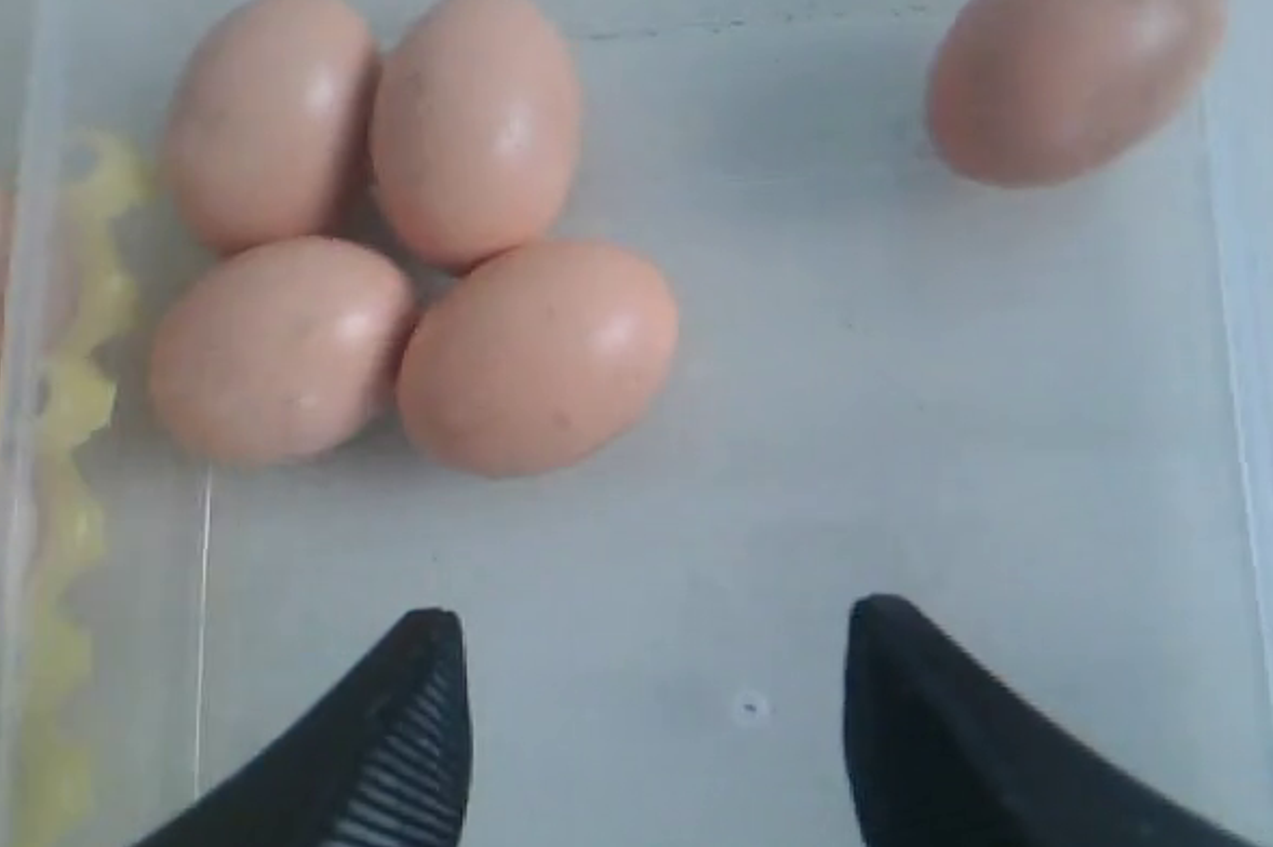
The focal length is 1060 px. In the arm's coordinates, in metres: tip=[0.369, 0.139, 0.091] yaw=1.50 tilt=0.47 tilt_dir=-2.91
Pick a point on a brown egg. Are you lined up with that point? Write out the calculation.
Brown egg: pixel (1083, 48)
Going straight down, the gripper lands at: (713, 591)
Error right in the image ≈ 0.066 m
Error up in the image ≈ 0.101 m
Image right, in the arm's axes = (cos(yaw), sin(yaw)) = (cos(1.50), sin(1.50)) = (0.071, 0.997)
Image up, in the arm's axes = (-sin(yaw), cos(yaw)) = (-0.997, 0.071)
Move = error right × image right + error up × image up = 0.066 × (0.071, 0.997) + 0.101 × (-0.997, 0.071) = (-0.096, 0.073) m
New position = tip + move = (0.369, 0.139) + (-0.096, 0.073) = (0.273, 0.212) m
Distance to move = √((-0.096)² + 0.073²) = 0.121 m
Lined up (within 0.02 m)? 0.121 ≥ 0.02, so no
